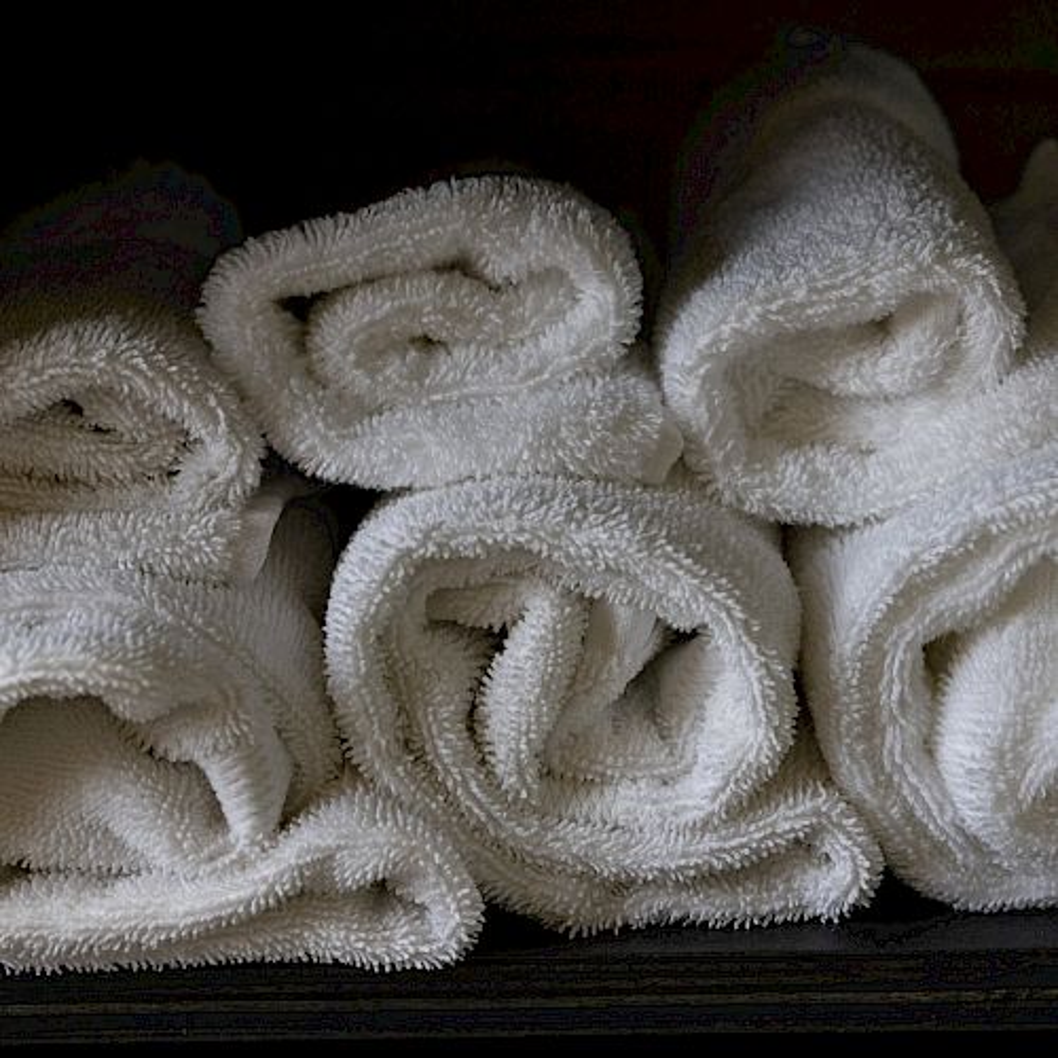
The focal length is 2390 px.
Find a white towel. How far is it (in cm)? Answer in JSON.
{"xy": [593, 701], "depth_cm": 50.5}
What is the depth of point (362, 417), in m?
0.49
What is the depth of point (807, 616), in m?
0.51
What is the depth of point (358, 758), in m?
0.50
